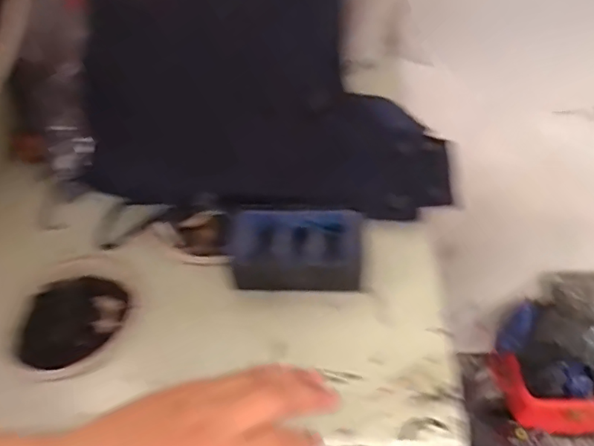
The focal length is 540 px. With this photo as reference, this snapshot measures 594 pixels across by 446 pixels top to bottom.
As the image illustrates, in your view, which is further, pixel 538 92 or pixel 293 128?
pixel 538 92

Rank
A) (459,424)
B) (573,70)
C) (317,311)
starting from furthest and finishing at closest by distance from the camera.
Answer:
(573,70)
(317,311)
(459,424)

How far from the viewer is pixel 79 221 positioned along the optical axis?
0.448 meters

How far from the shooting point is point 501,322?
3.323 ft

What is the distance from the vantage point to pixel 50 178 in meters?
0.472

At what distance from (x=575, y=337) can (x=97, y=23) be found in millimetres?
873

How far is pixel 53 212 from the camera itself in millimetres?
456

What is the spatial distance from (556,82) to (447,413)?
539 mm

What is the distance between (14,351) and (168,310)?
4.51 inches

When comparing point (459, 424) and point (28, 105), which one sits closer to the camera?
point (459, 424)

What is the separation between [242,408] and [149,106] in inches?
13.74

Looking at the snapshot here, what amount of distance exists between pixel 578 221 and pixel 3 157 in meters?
0.802

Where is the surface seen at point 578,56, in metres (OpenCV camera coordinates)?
(0.347, -0.205, 0.682)

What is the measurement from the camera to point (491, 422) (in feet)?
3.363

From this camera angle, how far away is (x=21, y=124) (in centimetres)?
48.6

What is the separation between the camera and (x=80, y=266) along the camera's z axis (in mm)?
427

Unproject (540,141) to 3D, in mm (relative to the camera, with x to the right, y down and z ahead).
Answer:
(332, -110, 749)

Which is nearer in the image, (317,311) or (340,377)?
(340,377)

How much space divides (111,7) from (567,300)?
0.832 metres

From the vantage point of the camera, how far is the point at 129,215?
44.8 cm

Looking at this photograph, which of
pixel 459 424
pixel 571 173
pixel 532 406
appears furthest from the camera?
pixel 532 406

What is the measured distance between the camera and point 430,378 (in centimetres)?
33.7

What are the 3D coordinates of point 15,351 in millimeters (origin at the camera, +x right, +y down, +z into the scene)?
(-202, 92, 384)
